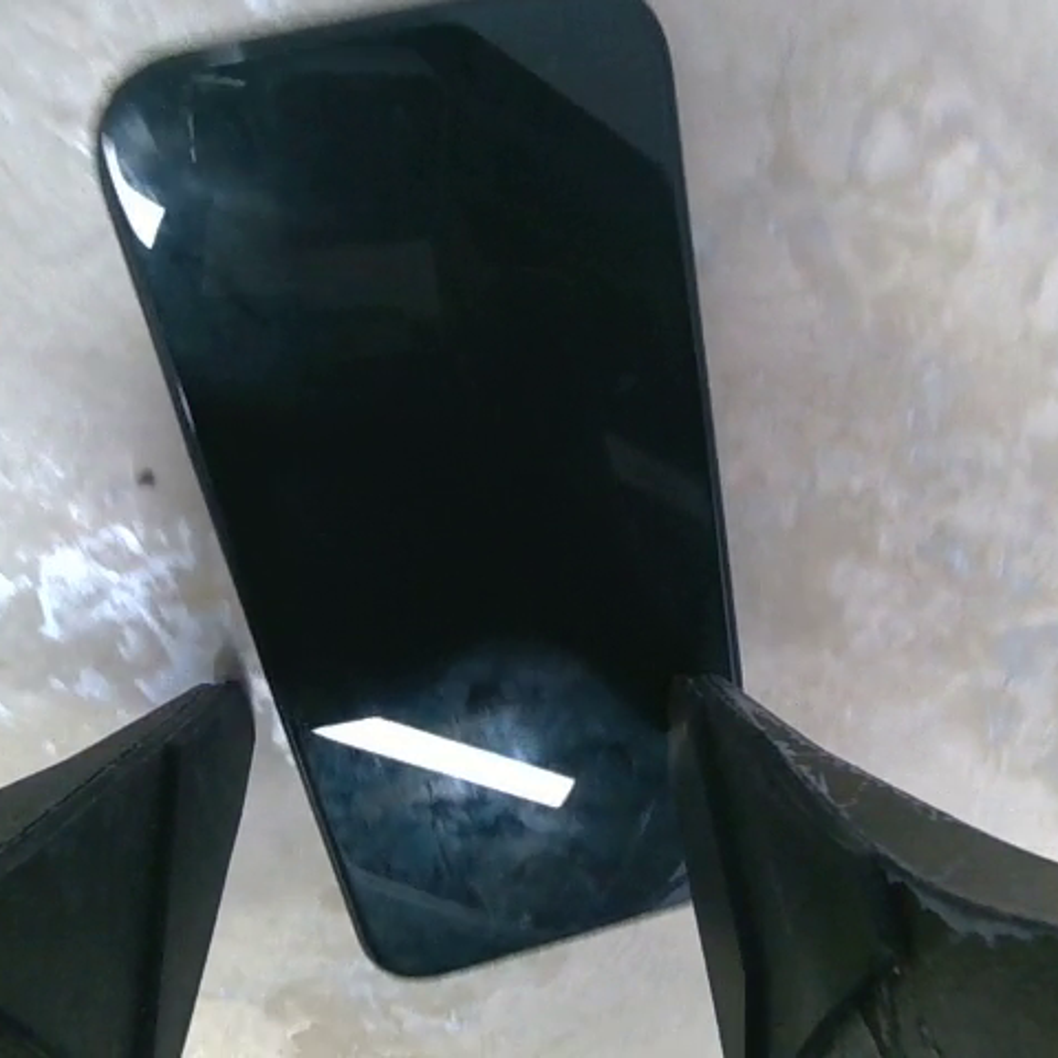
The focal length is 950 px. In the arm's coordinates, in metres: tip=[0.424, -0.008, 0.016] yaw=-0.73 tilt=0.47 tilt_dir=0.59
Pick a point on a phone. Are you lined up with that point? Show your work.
Phone: pixel (395, 177)
Going straight down, the gripper lands at: (459, 689)
Offset right in the image ≈ -0.007 m
Offset up in the image ≈ 0.075 m
Image right, in the arm's axes = (cos(yaw), sin(yaw)) = (cos(-0.73), sin(-0.73)) = (0.745, -0.667)
Image up, in the arm's axes = (-sin(yaw), cos(yaw)) = (0.667, 0.745)
Move = offset right * image right + offset up * image up = -0.007 * (0.745, -0.667) + 0.075 * (0.667, 0.745) = (0.045, 0.061) m
Target = tip + move = (0.424, -0.008) + (0.045, 0.061) = (0.469, 0.053) m
Distance to move = sqrt(0.045^2 + 0.061^2) = 0.076 m
Lined up (within 0.02 m)? 0.076 >= 0.02, so no
